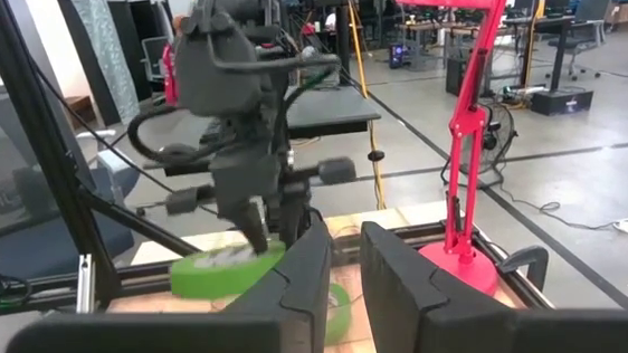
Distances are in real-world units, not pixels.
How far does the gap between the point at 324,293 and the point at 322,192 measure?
287.7 centimetres

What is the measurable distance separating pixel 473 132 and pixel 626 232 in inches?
89.10

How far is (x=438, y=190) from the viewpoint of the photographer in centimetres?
285.1

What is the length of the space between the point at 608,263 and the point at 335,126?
69.56 inches

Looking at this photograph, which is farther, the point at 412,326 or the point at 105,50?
the point at 105,50

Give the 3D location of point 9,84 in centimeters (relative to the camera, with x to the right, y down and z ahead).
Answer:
(-43.3, -13.1, 50.7)

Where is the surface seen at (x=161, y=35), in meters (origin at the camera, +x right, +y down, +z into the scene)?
(-2.352, -2.182, 5.529)

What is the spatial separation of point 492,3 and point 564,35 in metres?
4.606

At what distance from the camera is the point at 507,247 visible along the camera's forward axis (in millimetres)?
2093

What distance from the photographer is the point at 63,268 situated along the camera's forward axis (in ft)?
4.485

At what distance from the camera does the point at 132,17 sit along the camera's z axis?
534.3cm

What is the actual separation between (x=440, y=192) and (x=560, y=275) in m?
1.069

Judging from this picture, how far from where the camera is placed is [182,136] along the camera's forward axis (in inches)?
52.37

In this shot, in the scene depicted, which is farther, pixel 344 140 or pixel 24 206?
pixel 344 140

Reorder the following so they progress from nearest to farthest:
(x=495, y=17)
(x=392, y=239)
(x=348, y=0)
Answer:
(x=392, y=239) → (x=495, y=17) → (x=348, y=0)

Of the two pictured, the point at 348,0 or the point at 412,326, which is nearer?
the point at 412,326

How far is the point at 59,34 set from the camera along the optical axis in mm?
4475

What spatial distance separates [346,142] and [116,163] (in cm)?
265.5

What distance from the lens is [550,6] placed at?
13.354 ft

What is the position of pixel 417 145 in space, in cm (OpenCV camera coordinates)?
(104.4, -31.0, 364.7)

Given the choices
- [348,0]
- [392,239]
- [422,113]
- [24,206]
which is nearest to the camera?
[392,239]

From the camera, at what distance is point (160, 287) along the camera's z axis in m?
0.693

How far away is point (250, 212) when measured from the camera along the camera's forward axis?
331mm
